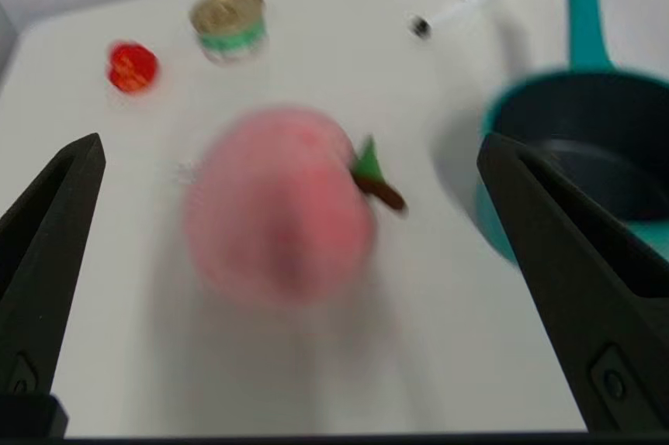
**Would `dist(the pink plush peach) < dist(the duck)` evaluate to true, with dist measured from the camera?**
Yes

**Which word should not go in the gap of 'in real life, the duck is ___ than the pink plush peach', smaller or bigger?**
Bigger

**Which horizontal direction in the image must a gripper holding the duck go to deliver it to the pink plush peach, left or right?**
Right

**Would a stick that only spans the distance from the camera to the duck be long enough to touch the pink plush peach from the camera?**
Yes

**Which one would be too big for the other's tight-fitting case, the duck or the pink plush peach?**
The pink plush peach

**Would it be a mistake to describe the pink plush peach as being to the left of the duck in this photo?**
Yes

